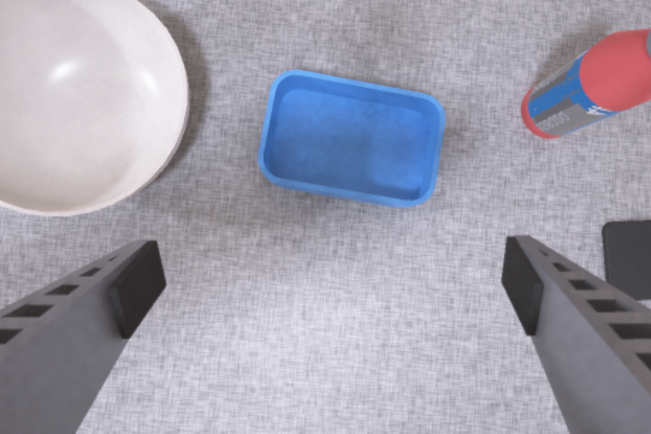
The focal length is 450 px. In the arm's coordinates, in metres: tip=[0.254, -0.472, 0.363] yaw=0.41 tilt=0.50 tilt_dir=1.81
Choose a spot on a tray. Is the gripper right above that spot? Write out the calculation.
Tray: at (351, 140)
Spot straight below the gripper: (327, 240)
Error right in the image ≈ 0.022 m
Error up in the image ≈ 0.086 m
Image right, in the arm's axes = (cos(yaw), sin(yaw)) = (cos(0.41), sin(0.41)) = (0.917, 0.399)
Image up, in the arm's axes = (-sin(yaw), cos(yaw)) = (-0.399, 0.917)
Move = error right × image right + error up × image up = 0.022 × (0.917, 0.399) + 0.086 × (-0.399, 0.917) = (-0.014, 0.088) m
Target = tip + move = (0.254, -0.472) + (-0.014, 0.088) = (0.240, -0.384) m
Length of the move = √((-0.014)² + 0.088²) = 0.089 m
Lined up (within 0.02 m)? 0.089 ≥ 0.02, so no
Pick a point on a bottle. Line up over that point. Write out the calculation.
Bottle: at (615, 75)
Spot straight below the gripper: (327, 240)
Error right in the image ≈ 0.184 m
Error up in the image ≈ 0.105 m
Image right, in the arm's axes = (cos(yaw), sin(yaw)) = (cos(0.41), sin(0.41)) = (0.917, 0.399)
Image up, in the arm's axes = (-sin(yaw), cos(yaw)) = (-0.399, 0.917)
Move = error right × image right + error up × image up = 0.184 × (0.917, 0.399) + 0.105 × (-0.399, 0.917) = (0.127, 0.170) m
Target = tip + move = (0.254, -0.472) + (0.127, 0.170) = (0.381, -0.302) m
Length of the move = √(0.127² + 0.170²) = 0.212 m
Already lined up (within 0.02 m)? 0.212 ≥ 0.02, so no
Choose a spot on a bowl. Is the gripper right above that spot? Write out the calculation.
Bowl: at (72, 97)
Spot straight below the gripper: (327, 240)
Error right in the image ≈ -0.213 m
Error up in the image ≈ 0.121 m
Image right, in the arm's axes = (cos(yaw), sin(yaw)) = (cos(0.41), sin(0.41)) = (0.917, 0.399)
Image up, in the arm's axes = (-sin(yaw), cos(yaw)) = (-0.399, 0.917)
Move = error right × image right + error up × image up = -0.213 × (0.917, 0.399) + 0.121 × (-0.399, 0.917) = (-0.244, 0.026) m
Target = tip + move = (0.254, -0.472) + (-0.244, 0.026) = (0.010, -0.446) m
Length of the move = √((-0.244)² + 0.026²) = 0.245 m
Lined up (within 0.02 m)? 0.245 ≥ 0.02, so no
